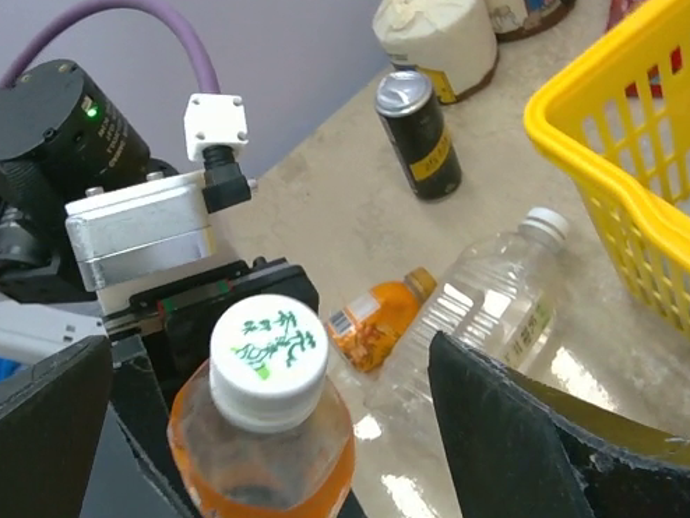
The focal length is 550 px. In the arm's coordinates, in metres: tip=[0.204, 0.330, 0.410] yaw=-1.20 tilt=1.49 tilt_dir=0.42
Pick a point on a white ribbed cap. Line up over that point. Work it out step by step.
White ribbed cap: pixel (268, 339)
Where the gripper would land: (267, 344)
Offset right in the image ~ 0.008 m
Offset up in the image ~ -0.006 m
Image right, in the arm's axes = (cos(yaw), sin(yaw)) = (cos(-1.20), sin(-1.20)) = (0.362, -0.932)
Image up, in the arm's axes = (-sin(yaw), cos(yaw)) = (0.932, 0.362)
Move = offset right * image right + offset up * image up = 0.008 * (0.362, -0.932) + (-0.006) * (0.932, 0.362) = (-0.003, -0.010) m
New position = tip + move = (0.204, 0.330) + (-0.003, -0.010) = (0.201, 0.320) m
Length of the move = sqrt((-0.003)**2 + (-0.010)**2) = 0.010 m
Lined up before moving (within 0.02 m)? 0.010 < 0.02, so yes
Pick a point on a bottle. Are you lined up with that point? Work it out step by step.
Bottle: pixel (259, 426)
Where the gripper would land: (267, 344)
Offset right in the image ~ -0.002 m
Offset up in the image ~ -0.023 m
Image right, in the arm's axes = (cos(yaw), sin(yaw)) = (cos(-1.20), sin(-1.20)) = (0.362, -0.932)
Image up, in the arm's axes = (-sin(yaw), cos(yaw)) = (0.932, 0.362)
Move = offset right * image right + offset up * image up = -0.002 * (0.362, -0.932) + (-0.023) * (0.932, 0.362) = (-0.022, -0.006) m
New position = tip + move = (0.204, 0.330) + (-0.022, -0.006) = (0.182, 0.324) m
Length of the move = sqrt((-0.022)**2 + (-0.006)**2) = 0.023 m
Lined up (within 0.02 m)? 0.023 >= 0.02, so no
